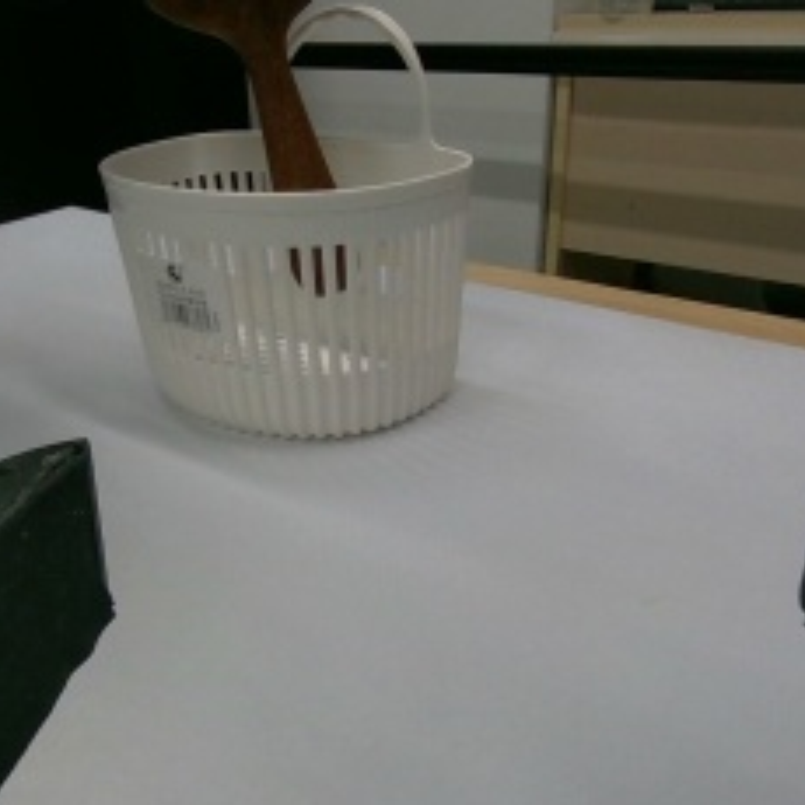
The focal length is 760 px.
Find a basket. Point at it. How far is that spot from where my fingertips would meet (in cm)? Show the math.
Where the fingertips would meet: at (447, 463), depth ≈ 11.2 cm
Basket: at (292, 285), depth ≈ 28.2 cm
Forward = object depth - fingertip depth = 28.2 - 11.2 = 17.0 cm
Right of the fingertips ≈ -4.4 cm
Down from the fingertips ≈ -5.6 cm
Straight-line distance = √(forward² + right² + down²) = √(17.0² + (-4.4)² + (-5.6)²) = 18.4 cm
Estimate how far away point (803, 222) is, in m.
1.276
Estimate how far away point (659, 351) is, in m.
0.387
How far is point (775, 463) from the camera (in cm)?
29.2
